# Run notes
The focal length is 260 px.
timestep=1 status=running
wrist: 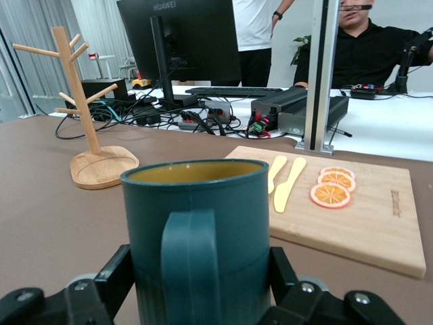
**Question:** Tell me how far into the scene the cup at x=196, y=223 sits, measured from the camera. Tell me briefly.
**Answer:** 0.101m.

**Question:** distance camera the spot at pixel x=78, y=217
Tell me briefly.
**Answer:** Depth: 0.427m.

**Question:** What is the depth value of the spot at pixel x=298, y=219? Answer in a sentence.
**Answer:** The depth is 0.358m.

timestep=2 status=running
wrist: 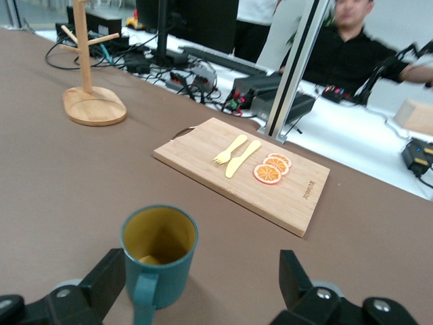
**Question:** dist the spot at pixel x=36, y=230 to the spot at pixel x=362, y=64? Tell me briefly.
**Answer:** Close to 1.717m.

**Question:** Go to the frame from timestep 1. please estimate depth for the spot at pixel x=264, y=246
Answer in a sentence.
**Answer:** I'd estimate 0.129m.

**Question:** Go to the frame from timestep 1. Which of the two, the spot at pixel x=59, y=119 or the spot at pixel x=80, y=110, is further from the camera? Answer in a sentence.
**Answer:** That would be the spot at pixel x=59, y=119.

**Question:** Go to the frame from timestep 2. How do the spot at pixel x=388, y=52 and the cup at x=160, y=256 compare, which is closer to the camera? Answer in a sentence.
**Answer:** The closer one is the cup at x=160, y=256.

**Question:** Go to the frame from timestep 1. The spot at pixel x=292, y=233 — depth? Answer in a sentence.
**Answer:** The camera is 0.340m from the spot at pixel x=292, y=233.

